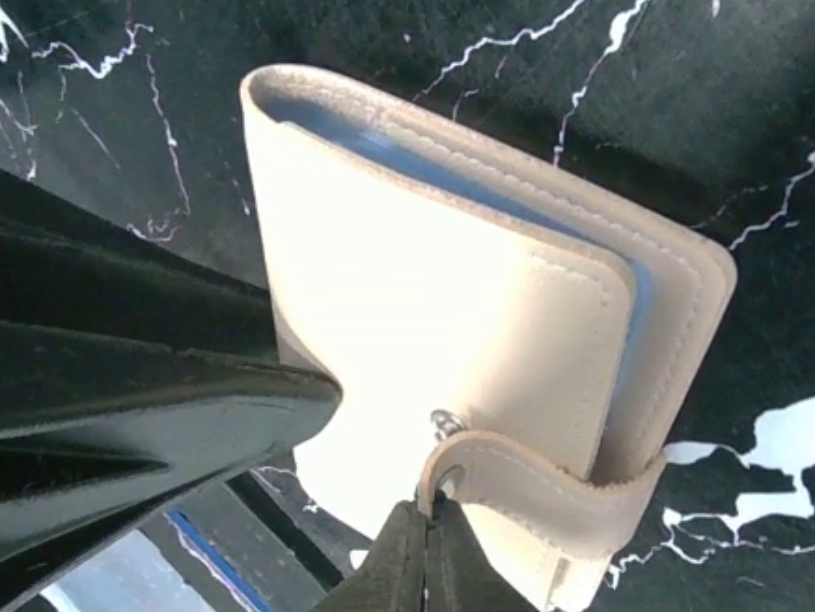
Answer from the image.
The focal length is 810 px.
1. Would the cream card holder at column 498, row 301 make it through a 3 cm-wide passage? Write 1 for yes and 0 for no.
0
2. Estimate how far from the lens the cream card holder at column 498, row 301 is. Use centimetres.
around 12.4 cm
